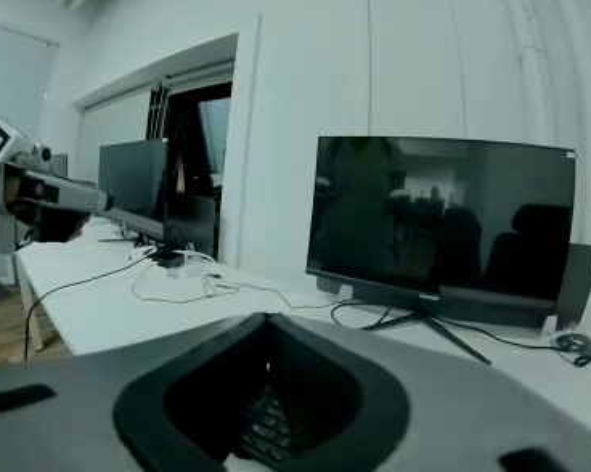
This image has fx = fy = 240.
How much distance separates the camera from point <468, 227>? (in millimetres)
486
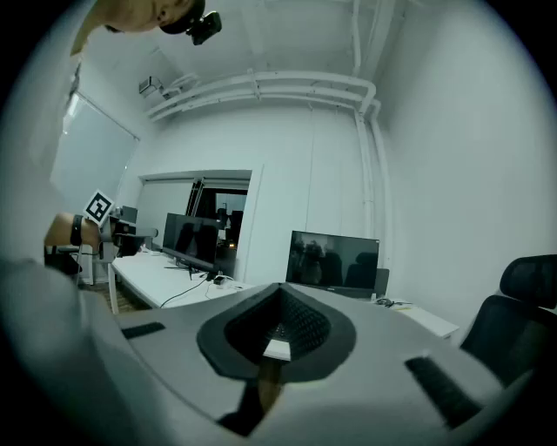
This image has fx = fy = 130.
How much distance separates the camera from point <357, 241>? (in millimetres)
808
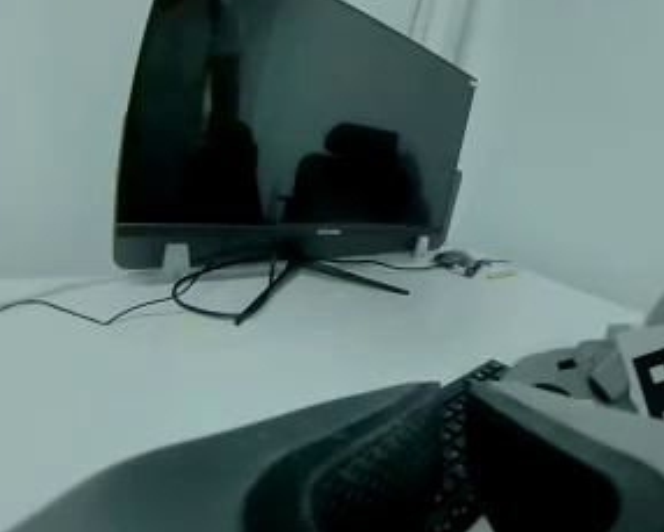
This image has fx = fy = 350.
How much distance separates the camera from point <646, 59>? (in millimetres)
592
